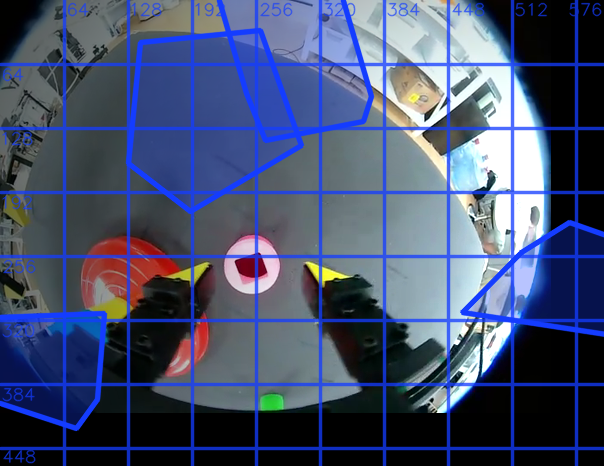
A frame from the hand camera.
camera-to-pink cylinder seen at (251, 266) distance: 104mm
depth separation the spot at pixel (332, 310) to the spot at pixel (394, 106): 958mm
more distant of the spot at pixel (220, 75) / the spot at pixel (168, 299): The spot at pixel (220, 75)
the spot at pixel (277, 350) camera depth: 137mm
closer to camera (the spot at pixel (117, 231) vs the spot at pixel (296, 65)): The spot at pixel (117, 231)
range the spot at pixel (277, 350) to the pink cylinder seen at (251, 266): 119mm
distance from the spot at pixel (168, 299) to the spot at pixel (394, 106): 1639mm
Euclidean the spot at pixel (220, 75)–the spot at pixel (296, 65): 102mm
